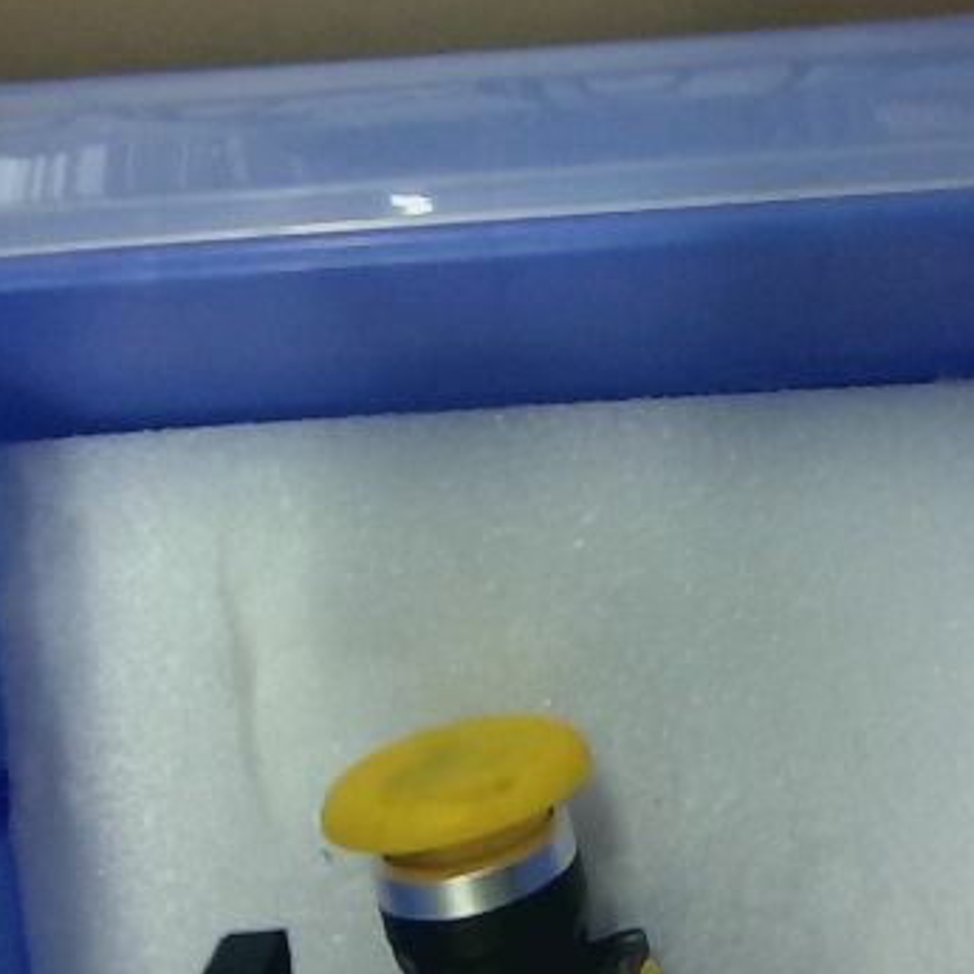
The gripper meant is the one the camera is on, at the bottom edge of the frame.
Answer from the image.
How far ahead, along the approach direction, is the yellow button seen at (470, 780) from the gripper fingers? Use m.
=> 0.023 m
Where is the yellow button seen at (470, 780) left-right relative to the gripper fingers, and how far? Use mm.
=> 28 mm left
